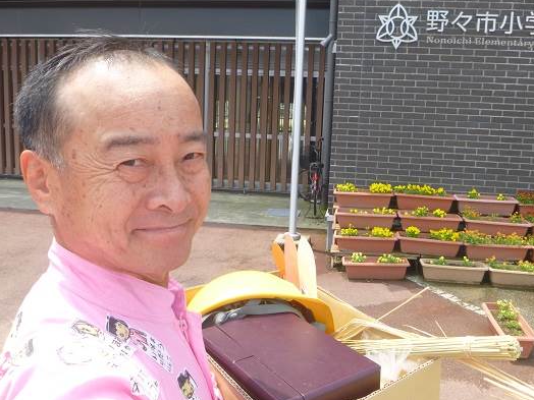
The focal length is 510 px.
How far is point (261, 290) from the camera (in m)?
0.90
